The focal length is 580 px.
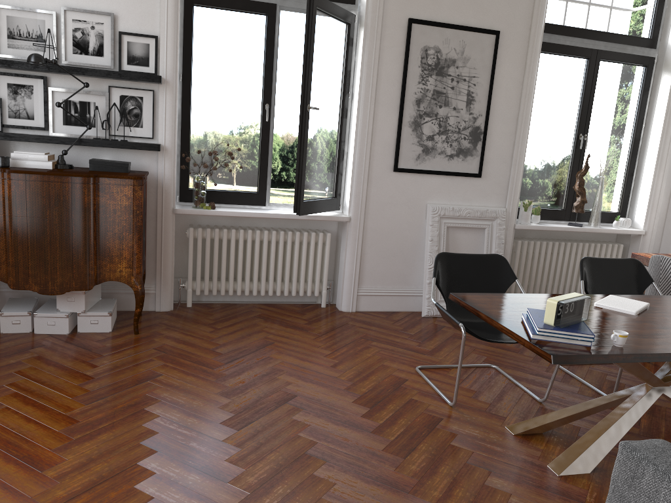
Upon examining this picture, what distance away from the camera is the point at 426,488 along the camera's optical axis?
2742 millimetres

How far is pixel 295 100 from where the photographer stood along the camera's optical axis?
27.0 ft

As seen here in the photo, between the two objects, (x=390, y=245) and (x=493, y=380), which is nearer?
(x=493, y=380)

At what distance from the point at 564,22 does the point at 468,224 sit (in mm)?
2239

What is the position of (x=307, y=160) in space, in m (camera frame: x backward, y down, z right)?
(-4.90, -0.87, -0.23)

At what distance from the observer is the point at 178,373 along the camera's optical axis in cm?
380

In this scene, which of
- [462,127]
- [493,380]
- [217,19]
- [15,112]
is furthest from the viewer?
[462,127]

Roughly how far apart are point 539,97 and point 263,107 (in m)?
2.78

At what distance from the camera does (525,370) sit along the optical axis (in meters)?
4.36

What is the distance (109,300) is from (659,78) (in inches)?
228

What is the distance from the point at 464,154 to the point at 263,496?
384 centimetres

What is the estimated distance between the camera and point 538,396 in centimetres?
390

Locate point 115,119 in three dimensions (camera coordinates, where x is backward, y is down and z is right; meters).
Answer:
(-4.62, -1.15, -1.75)

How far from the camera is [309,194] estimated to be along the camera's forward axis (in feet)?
16.5

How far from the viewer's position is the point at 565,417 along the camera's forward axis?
3.32 meters

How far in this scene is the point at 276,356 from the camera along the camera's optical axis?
423 cm

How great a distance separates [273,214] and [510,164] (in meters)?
2.34

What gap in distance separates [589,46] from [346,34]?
2.55m

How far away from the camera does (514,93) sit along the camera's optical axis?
215 inches

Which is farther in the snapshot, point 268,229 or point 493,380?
point 268,229

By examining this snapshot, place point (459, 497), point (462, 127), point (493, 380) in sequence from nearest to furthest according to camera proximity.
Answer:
point (459, 497) → point (493, 380) → point (462, 127)

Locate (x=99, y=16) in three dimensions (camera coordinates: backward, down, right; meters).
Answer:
(-4.43, -1.89, -1.80)

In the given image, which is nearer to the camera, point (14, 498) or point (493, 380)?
point (14, 498)
